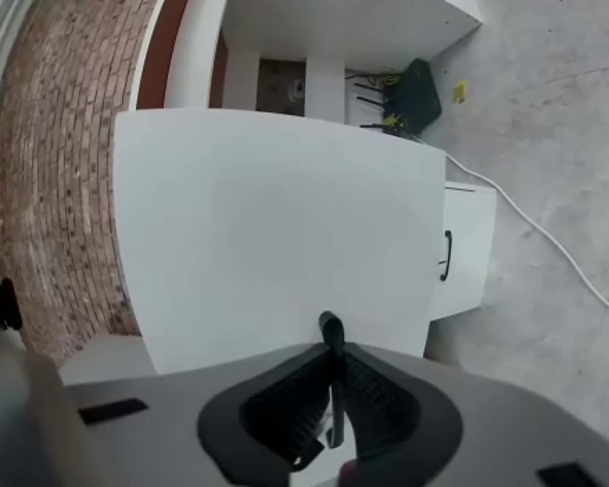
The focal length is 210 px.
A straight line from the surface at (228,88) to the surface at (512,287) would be 105.5 centimeters long.
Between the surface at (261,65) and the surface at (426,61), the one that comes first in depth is the surface at (426,61).
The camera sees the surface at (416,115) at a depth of 64.3 centimeters.
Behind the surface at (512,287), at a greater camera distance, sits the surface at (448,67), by 10.9 centimeters.
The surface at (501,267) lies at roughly 39.1 centimeters from the camera.
